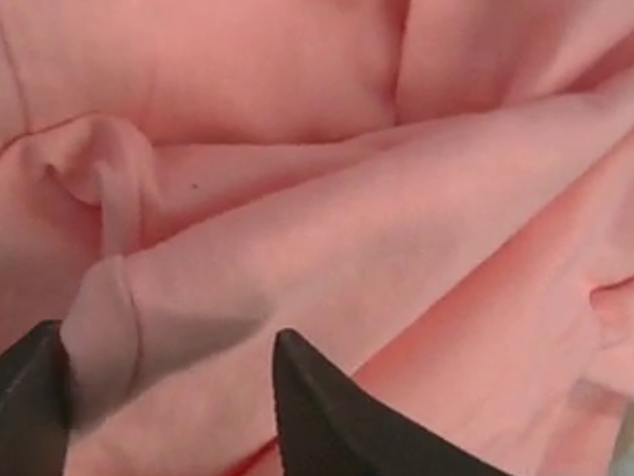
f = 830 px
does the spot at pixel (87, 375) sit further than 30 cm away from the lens no
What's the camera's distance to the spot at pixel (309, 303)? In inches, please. 6.2 in from the camera.
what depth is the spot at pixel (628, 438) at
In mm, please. The spot at pixel (628, 438) sits about 418 mm away.
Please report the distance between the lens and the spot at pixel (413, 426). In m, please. Its depth is about 0.099 m.
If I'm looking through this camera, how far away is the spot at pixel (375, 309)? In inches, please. I'd estimate 6.7 in.
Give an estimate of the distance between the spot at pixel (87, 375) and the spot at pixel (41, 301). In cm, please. I get 3.1 cm.
